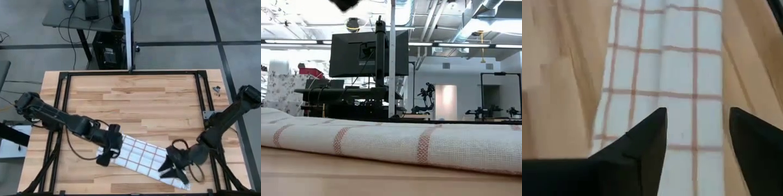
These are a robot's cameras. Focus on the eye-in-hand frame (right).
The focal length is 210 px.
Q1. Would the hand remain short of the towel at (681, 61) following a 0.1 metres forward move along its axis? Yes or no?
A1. yes

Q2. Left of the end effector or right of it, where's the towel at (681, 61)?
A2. left

